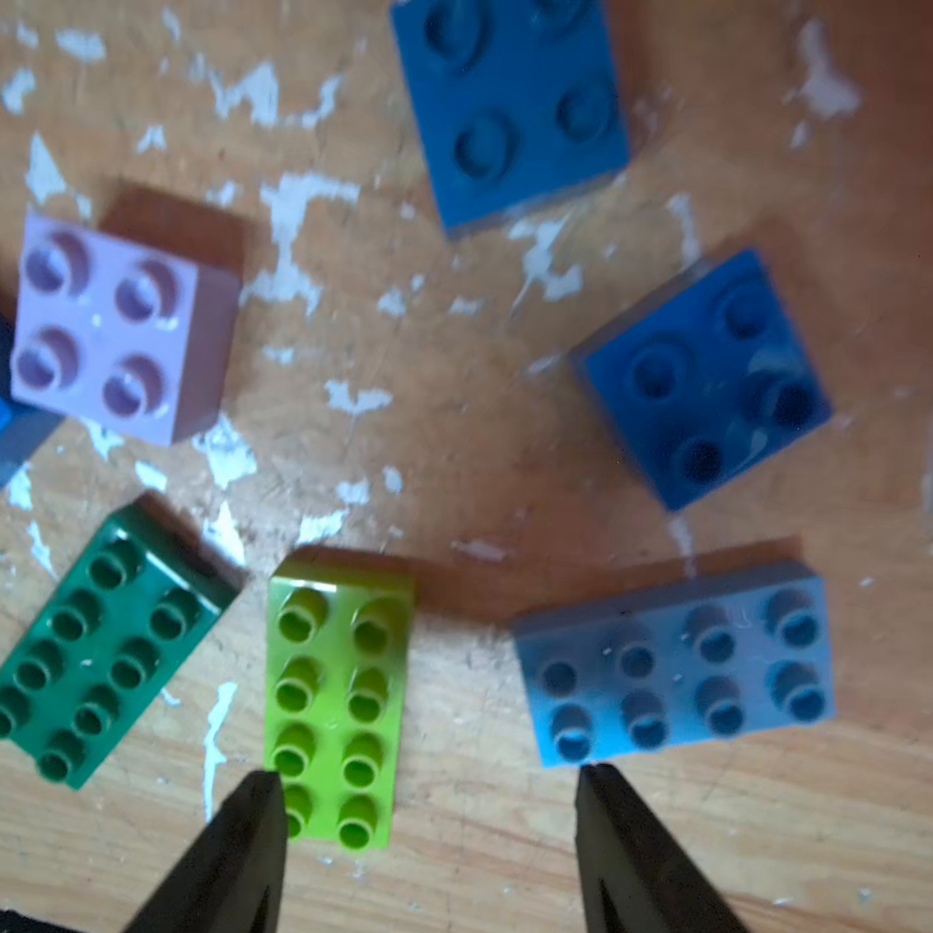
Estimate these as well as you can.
1. How far are the pincers' tips from the light-blue plate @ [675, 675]? Use a full sentence.
Right now, the light-blue plate is 5.9 cm from the gripper tips.
